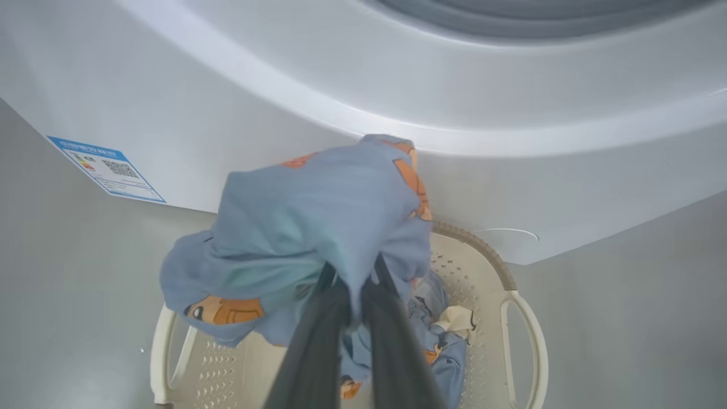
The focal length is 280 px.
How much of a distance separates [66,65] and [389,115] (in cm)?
19.8

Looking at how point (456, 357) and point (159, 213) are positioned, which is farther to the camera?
point (159, 213)

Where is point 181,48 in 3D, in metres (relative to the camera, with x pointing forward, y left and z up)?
(0.141, 0.094, 0.077)

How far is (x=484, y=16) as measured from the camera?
0.432ft

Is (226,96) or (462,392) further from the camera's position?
(462,392)

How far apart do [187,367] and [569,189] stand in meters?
0.325

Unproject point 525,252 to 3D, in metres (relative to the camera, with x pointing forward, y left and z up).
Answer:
(0.375, -0.220, -0.075)

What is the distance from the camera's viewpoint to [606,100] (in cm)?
16.6

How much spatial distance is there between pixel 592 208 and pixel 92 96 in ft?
1.326

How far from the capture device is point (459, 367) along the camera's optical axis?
27.7 cm

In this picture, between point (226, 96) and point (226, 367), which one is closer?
point (226, 96)

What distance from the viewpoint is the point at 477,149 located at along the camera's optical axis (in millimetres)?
202

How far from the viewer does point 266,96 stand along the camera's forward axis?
0.168 metres

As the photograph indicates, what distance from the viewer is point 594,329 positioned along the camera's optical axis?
423 millimetres

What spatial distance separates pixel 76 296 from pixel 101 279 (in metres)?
0.027

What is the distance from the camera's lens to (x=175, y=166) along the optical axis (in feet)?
0.808

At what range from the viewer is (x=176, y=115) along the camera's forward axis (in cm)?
18.5

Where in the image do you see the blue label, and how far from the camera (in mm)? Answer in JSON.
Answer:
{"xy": [105, 169], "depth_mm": 264}
